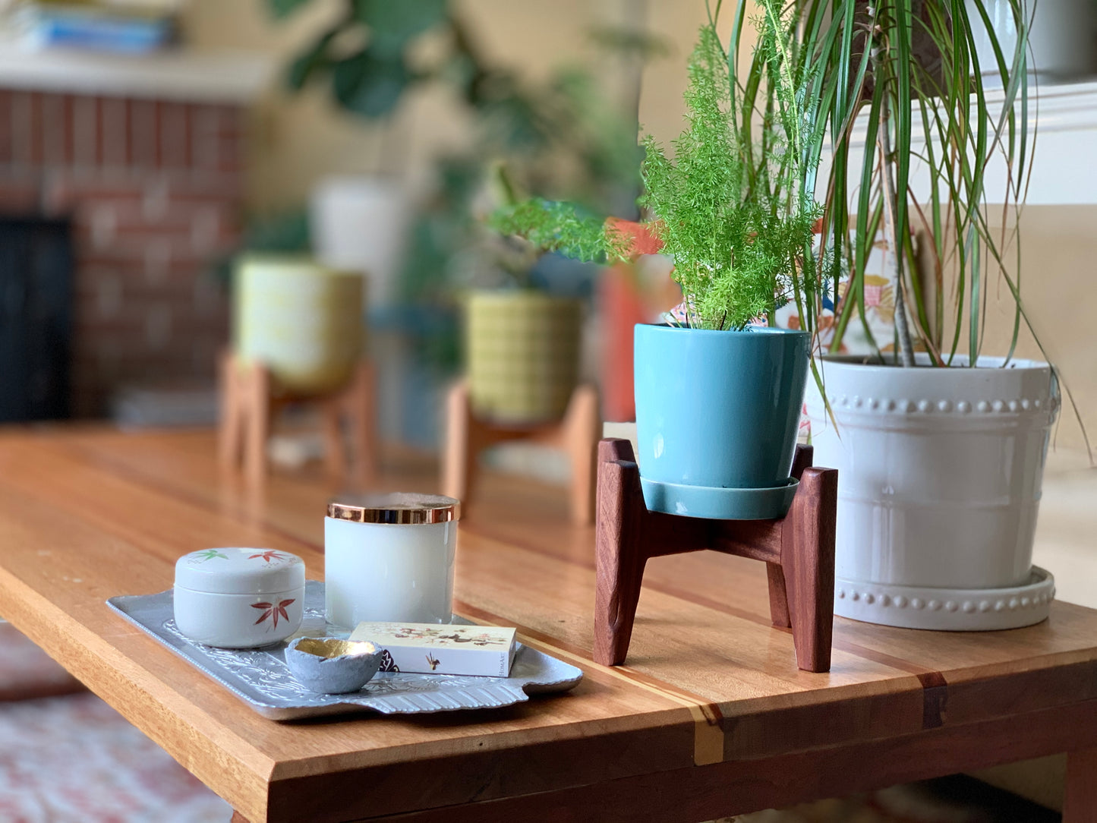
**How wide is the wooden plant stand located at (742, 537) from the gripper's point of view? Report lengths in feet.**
0.5 feet.

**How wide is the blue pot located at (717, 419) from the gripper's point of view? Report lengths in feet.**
0.4 feet.

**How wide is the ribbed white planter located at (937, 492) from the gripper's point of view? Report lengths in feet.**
0.7 feet.

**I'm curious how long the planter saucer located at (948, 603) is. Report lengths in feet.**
0.5 feet.

